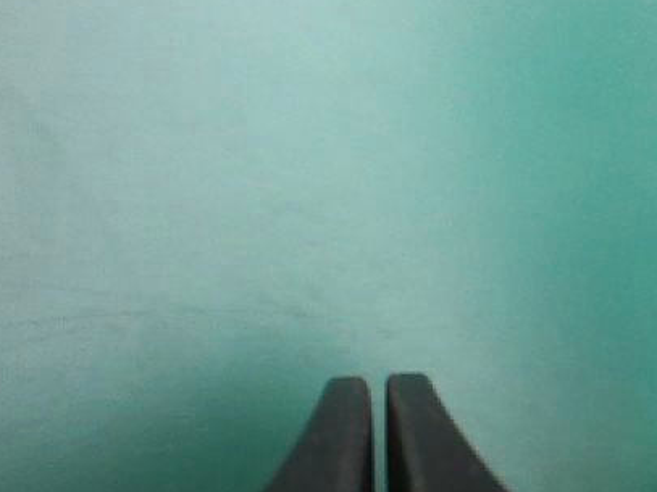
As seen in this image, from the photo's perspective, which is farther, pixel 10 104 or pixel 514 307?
pixel 514 307

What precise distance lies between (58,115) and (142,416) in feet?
0.417

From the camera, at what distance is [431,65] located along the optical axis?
0.509 meters

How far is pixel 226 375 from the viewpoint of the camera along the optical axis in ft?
1.130

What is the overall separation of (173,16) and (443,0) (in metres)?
0.223

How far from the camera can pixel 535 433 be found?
0.465m

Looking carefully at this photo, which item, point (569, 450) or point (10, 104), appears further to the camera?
point (569, 450)

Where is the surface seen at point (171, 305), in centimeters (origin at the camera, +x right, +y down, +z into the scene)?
(-6.5, 2.5, 33.8)

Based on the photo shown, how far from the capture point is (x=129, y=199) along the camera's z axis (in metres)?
0.342

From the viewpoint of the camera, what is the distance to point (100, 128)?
34.3cm

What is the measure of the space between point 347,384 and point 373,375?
290 millimetres

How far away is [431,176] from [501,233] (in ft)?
0.212

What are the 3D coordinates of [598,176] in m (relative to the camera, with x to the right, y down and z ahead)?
(0.207, -0.053, 0.604)

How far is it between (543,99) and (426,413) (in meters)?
0.523

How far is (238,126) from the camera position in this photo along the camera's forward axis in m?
0.392

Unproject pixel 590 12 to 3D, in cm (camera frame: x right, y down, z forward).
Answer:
(22.7, -20.4, 68.2)

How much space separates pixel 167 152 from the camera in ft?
1.184

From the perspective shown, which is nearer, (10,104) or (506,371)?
(10,104)

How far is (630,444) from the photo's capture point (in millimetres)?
524

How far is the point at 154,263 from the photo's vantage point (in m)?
0.340

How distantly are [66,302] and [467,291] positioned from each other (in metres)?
0.236
